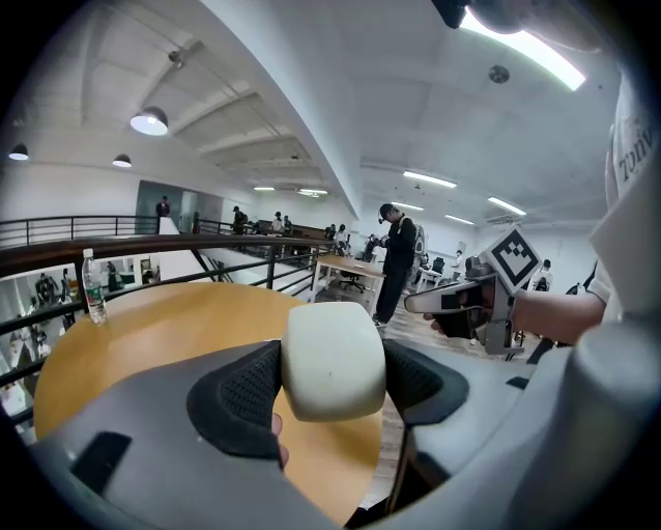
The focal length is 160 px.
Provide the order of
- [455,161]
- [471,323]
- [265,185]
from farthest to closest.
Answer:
[265,185]
[455,161]
[471,323]

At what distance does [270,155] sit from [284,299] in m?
5.916

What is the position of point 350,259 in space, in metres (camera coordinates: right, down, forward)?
(0.397, -0.102, 3.043)

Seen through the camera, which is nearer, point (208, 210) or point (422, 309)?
point (422, 309)

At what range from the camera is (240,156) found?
4.695 metres

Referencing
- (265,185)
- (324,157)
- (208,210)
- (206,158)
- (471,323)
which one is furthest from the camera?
(265,185)

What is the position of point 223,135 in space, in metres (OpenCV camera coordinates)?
(-3.439, -4.149, 3.530)

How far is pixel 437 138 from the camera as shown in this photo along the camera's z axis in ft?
7.976

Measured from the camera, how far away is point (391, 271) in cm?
209.9

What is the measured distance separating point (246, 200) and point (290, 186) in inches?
105.10

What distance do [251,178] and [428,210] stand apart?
8.546 meters

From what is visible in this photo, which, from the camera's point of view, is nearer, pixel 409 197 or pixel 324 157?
pixel 324 157

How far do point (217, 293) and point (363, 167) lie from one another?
5.498 metres

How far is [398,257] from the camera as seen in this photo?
80.14 inches

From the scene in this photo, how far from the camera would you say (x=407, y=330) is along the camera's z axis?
2.177 m

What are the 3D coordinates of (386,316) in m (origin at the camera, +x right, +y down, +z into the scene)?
(0.833, 0.768, 2.171)

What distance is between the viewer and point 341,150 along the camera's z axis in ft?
8.110

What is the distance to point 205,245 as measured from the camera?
0.782 m

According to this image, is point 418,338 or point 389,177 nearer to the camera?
point 418,338

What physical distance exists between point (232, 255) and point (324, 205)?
427.3cm

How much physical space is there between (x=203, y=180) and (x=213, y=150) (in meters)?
1.371

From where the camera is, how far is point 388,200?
635.4 cm

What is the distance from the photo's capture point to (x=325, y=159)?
6.472 feet
